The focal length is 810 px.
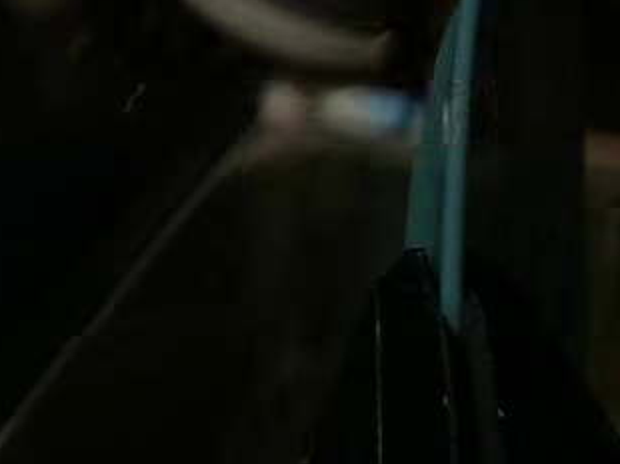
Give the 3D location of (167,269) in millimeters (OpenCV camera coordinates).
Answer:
(-67, 17, 393)

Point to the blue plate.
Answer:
(481, 127)

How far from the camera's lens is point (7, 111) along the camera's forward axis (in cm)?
43.0

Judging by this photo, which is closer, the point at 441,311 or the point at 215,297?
the point at 441,311

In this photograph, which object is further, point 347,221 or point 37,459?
point 347,221

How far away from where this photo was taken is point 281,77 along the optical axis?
477 millimetres

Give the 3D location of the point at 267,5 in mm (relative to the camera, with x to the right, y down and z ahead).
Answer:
(-23, -125, 440)

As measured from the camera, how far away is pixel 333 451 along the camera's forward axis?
0.08 metres

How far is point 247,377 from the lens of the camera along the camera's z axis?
50.6 cm

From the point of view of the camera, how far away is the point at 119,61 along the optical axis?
0.48 meters

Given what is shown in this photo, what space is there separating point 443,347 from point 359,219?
1.296 feet

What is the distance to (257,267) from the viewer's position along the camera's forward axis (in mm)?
471

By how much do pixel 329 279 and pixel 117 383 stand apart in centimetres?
17.3

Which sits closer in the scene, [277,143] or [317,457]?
[317,457]

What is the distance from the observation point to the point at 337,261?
496 millimetres

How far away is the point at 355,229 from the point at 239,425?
136 millimetres

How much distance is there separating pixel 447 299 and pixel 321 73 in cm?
39.2

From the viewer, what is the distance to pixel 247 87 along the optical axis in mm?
474
